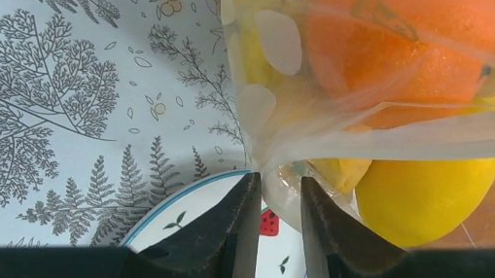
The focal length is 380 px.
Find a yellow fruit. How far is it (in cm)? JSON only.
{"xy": [412, 202], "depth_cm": 19.9}
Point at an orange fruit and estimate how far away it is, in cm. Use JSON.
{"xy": [404, 30], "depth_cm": 13.8}
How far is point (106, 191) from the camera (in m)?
0.241
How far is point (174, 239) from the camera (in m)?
0.084
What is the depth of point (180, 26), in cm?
24.0
